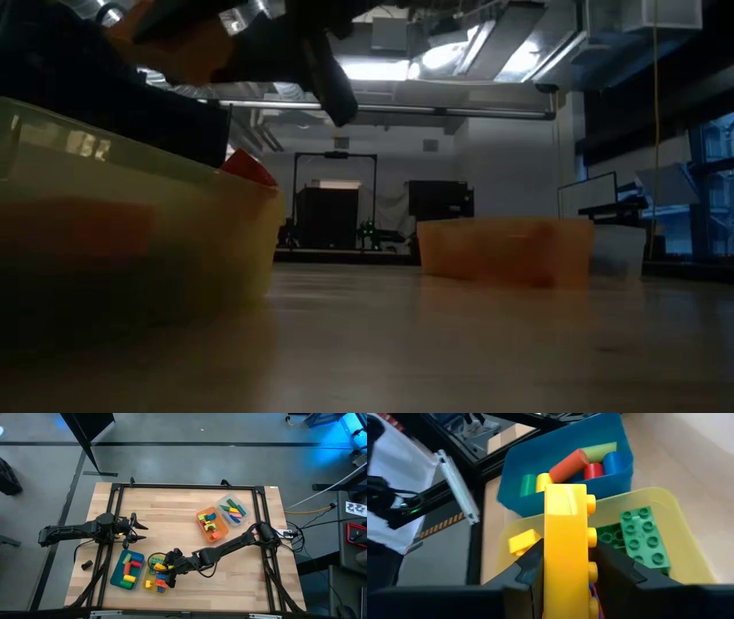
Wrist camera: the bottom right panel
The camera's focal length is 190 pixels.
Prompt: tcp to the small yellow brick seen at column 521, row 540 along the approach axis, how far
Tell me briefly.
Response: The small yellow brick seen at column 521, row 540: 0.090 metres.

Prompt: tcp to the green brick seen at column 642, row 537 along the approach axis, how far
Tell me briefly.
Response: The green brick seen at column 642, row 537: 0.063 metres.

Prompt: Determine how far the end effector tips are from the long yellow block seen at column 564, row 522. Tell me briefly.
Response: Looks like 0.031 metres.

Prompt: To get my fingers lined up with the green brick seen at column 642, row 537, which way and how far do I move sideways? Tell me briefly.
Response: Should be 0.077 metres to the right.

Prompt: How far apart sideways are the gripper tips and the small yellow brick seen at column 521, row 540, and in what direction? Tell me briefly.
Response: Roughly 0.043 metres to the left.

